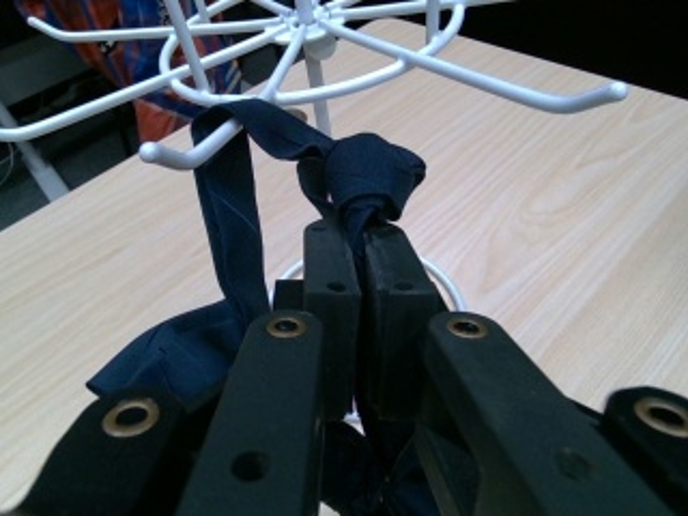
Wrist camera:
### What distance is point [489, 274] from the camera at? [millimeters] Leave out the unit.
334

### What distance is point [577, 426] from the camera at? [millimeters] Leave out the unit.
58

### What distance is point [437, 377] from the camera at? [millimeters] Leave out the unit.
75

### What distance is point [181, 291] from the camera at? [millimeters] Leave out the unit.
346

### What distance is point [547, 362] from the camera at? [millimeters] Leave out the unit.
288

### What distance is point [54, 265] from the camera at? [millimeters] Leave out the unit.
376

